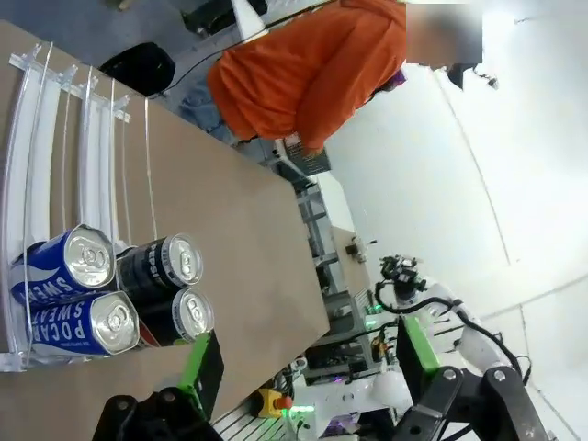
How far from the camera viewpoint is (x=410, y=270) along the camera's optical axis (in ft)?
3.474

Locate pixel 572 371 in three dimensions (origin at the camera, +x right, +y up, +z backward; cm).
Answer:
(386.9, -190.5, -330.3)

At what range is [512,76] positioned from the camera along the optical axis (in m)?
3.684

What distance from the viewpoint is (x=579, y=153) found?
11.056 feet

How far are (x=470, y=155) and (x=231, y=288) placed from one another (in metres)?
4.350

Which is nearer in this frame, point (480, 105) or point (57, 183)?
point (57, 183)

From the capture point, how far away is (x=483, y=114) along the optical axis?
3.939m

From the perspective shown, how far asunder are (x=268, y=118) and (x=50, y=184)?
662mm

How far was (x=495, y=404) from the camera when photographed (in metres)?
0.081

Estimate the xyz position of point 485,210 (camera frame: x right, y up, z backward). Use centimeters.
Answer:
(247.3, 35.9, -397.7)

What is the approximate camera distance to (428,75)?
166.72 inches

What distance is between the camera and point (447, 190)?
416.6cm

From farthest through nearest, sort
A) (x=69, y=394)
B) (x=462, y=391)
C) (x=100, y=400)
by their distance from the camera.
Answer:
(x=100, y=400), (x=69, y=394), (x=462, y=391)

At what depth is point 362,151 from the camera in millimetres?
4586

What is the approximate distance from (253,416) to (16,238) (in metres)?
0.760

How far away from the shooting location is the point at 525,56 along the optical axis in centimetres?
350.1

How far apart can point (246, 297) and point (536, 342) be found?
15.068 feet

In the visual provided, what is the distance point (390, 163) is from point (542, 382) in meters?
3.880

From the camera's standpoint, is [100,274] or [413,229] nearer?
[100,274]

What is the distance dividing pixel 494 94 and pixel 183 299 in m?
5.015

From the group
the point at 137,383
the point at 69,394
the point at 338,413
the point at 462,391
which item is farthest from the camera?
the point at 338,413

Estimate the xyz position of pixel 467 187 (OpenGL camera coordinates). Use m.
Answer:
(2.245, 0.671, -4.073)

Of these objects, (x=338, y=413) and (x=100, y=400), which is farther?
(x=338, y=413)
